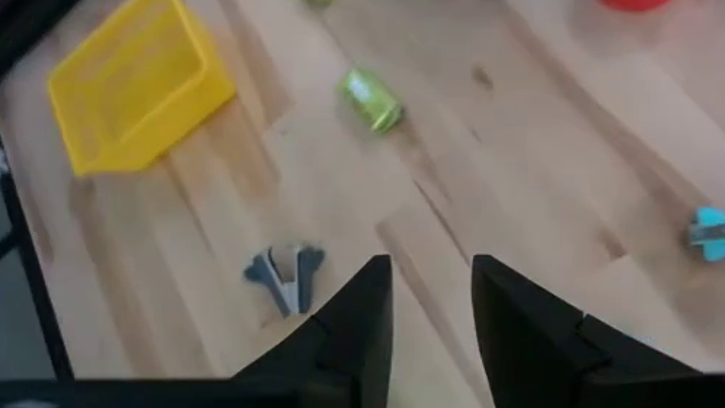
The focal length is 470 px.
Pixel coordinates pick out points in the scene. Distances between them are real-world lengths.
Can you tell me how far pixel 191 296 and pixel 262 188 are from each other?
11.3 cm

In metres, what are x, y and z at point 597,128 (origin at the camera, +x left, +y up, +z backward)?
(-0.159, 0.051, -0.308)

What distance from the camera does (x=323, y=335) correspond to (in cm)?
6.9

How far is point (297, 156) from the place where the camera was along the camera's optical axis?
15.49 inches

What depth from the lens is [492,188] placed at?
32.9 cm

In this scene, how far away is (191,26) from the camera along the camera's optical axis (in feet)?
1.30

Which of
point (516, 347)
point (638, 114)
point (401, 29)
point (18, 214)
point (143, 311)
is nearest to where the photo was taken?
point (516, 347)

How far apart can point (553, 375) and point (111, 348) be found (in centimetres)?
46.9

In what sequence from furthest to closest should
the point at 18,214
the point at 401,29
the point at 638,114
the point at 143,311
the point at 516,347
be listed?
1. the point at 18,214
2. the point at 143,311
3. the point at 401,29
4. the point at 638,114
5. the point at 516,347

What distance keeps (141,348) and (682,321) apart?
42.4 centimetres

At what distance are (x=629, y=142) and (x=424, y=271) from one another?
165 mm

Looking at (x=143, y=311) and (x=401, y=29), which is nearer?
(x=401, y=29)

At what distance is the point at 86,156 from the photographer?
0.42 metres

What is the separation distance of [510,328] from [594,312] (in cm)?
25.8

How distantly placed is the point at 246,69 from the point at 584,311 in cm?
33.8

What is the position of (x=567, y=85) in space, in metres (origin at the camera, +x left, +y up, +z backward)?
(-0.142, 0.082, -0.317)

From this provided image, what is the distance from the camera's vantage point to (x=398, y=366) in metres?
0.34

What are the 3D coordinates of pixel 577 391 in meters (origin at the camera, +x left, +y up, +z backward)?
(-0.028, -0.024, -0.059)

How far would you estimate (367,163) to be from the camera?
1.203 ft

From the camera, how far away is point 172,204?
44.0 cm

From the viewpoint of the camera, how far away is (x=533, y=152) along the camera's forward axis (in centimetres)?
32.2

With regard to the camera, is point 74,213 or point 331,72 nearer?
point 331,72
